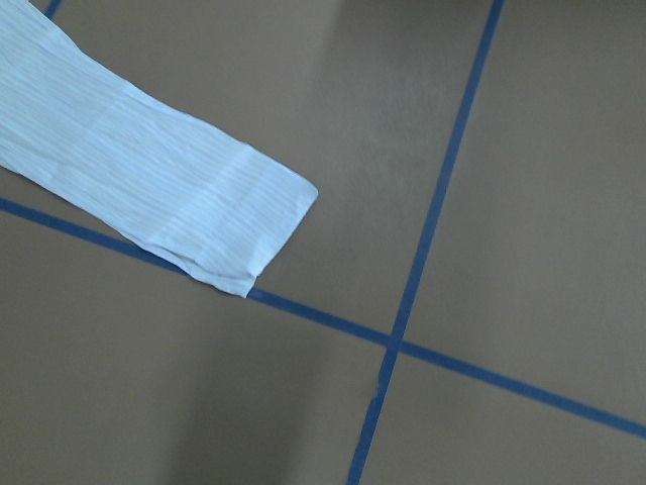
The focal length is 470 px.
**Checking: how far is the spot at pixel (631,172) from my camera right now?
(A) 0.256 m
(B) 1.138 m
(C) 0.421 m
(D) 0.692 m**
C

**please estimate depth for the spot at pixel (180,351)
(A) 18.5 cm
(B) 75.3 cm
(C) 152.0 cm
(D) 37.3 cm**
D

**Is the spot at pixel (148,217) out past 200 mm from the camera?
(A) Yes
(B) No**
A

